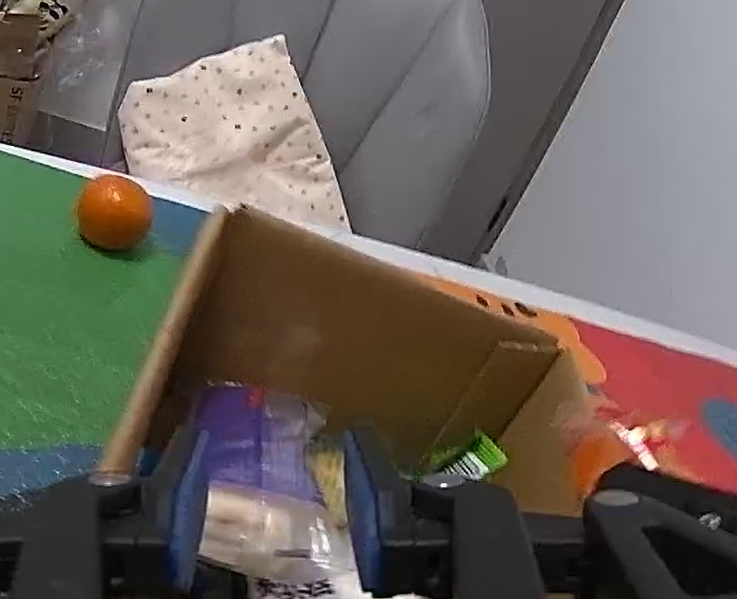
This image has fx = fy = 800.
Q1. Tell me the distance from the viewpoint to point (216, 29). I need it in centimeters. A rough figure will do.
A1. around 98 centimeters

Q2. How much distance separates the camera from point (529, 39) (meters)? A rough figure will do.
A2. around 2.00 meters

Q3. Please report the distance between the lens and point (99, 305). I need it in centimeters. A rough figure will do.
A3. around 39 centimeters

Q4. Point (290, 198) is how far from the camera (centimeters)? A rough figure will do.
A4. around 101 centimeters

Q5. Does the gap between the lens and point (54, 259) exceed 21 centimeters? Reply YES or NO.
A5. YES

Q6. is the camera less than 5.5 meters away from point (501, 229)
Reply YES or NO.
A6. YES

